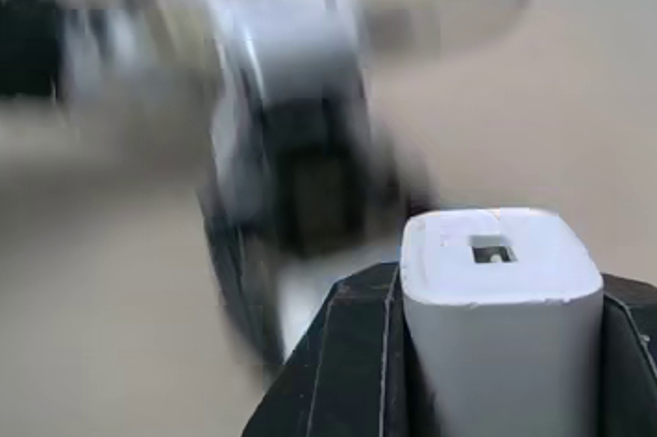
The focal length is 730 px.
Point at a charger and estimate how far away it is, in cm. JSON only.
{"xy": [500, 386], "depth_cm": 7.4}
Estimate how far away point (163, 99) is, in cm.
34.5
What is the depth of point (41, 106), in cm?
33.3
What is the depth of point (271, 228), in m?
0.262
